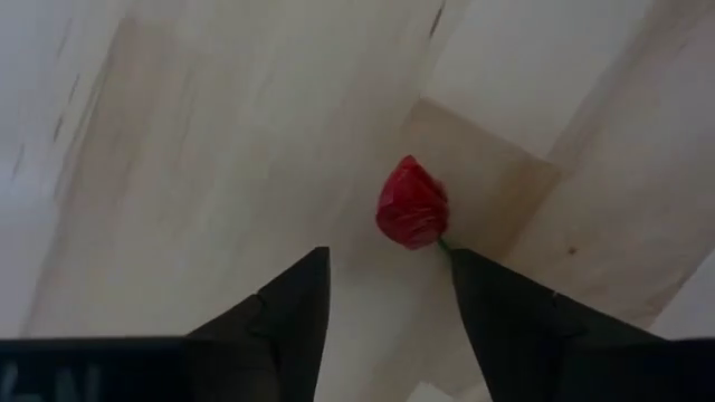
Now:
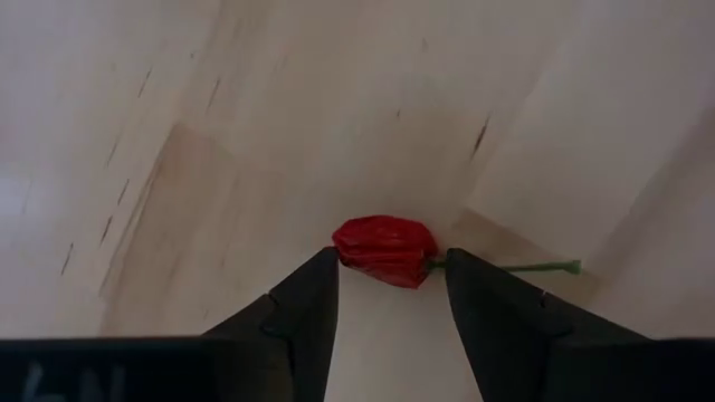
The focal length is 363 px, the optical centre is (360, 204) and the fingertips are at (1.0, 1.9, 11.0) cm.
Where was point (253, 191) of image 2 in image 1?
[204, 85]
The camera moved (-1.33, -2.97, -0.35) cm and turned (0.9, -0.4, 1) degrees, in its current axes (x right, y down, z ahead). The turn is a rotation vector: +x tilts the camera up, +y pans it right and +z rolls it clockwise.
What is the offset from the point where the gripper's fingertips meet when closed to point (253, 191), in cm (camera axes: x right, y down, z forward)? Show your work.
Match in image 1: (204, 85)
Lens distortion: small
With the camera's turn undone = (204, 85) rotated by (-0.9, 0.4, -1) degrees = (206, 94)
Shift in y = 94 - 191 = -97 px
Pixels from centre = 94 - 204 = -110 px
Depth = (focal length * move down - pixels from centre * move ahead) / shift = (363 * (-2.97) - (-110) * (-0.35)) / (-97) = (-1078.11 - 38.5) / (-97) = -1116.61 / (-97) = 11.5 cm
Right of the camera = (x - centre x) * depth / focal length = (253 - 360) * 11.5 / 363 = -3.4 cm
Down from the camera = (y - centre y) * depth / focal length = (191 - 204) * 11.5 / 363 = -0.4 cm
Offset = (right, down, depth) - fingertips = (-3.4, -0.4, 11.5) - (1.0, 1.9, 11.0) = (-4.4, -2.3, 0.5) cm
Is that point where the fingertips would close? no
